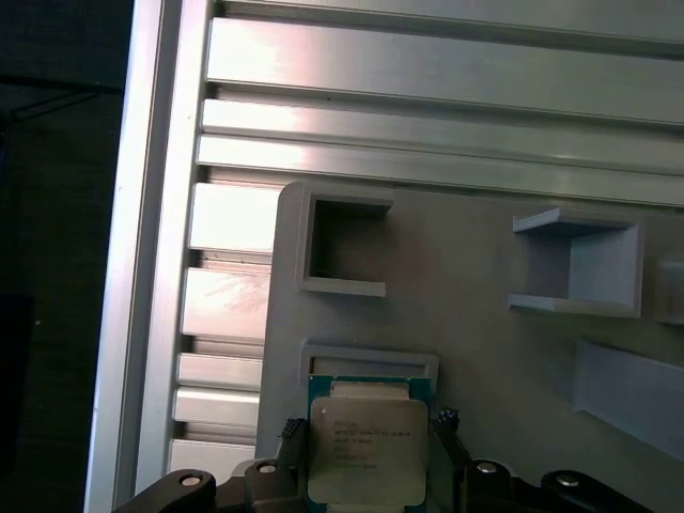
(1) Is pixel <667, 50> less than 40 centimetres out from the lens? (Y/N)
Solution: Y
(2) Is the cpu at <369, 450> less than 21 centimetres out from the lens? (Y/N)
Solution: Y
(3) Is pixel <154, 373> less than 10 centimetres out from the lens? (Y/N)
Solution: N
